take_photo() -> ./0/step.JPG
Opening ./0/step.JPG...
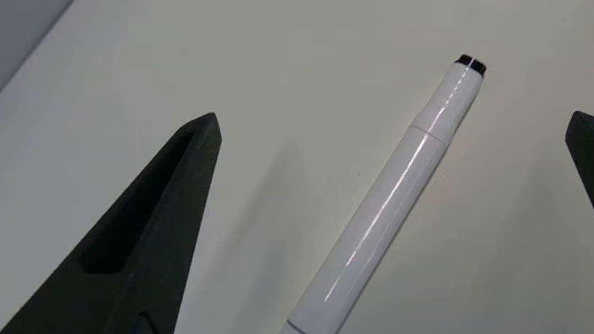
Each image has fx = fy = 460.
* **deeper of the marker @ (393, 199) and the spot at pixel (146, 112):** The spot at pixel (146, 112).
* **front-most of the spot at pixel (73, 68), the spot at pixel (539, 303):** The spot at pixel (539, 303).
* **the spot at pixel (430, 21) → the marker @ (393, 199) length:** 8.0 centimetres.
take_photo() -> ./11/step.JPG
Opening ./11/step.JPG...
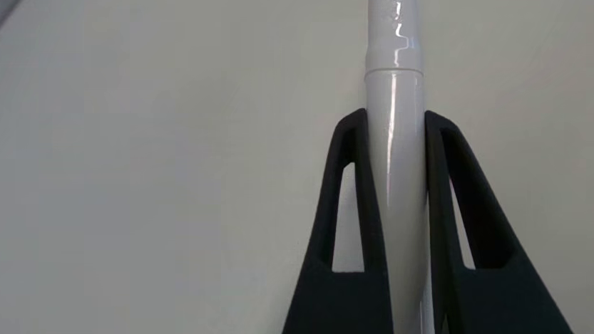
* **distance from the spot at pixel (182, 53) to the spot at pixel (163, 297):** 9.4 centimetres.
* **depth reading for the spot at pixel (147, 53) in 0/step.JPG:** 21.6 centimetres.
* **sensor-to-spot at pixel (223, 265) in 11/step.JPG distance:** 16.7 centimetres.
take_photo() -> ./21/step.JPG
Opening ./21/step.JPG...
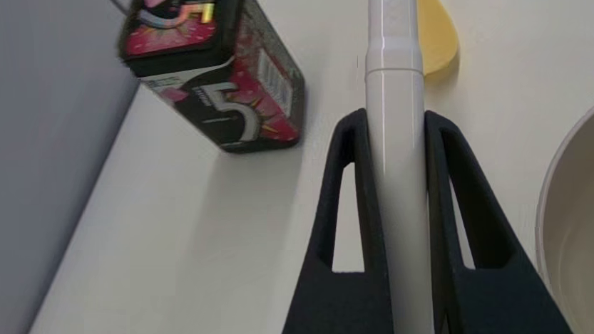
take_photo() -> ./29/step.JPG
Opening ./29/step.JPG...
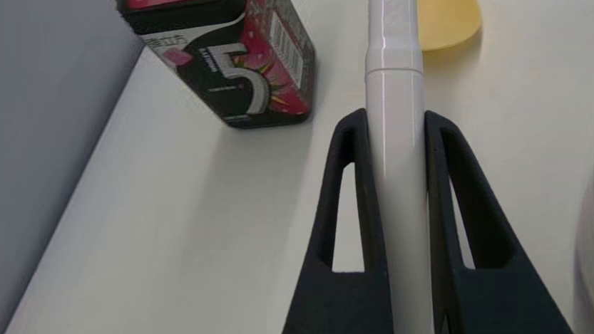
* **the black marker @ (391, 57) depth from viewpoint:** 11.9 centimetres.
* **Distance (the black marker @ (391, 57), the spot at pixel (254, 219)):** 10.9 centimetres.
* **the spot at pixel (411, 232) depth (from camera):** 10.7 centimetres.
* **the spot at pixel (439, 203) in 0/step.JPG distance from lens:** 17.4 centimetres.
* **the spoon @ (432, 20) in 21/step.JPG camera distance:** 21.5 centimetres.
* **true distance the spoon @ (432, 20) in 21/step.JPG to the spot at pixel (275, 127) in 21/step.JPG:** 9.2 centimetres.
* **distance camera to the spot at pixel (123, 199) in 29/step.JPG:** 23.8 centimetres.
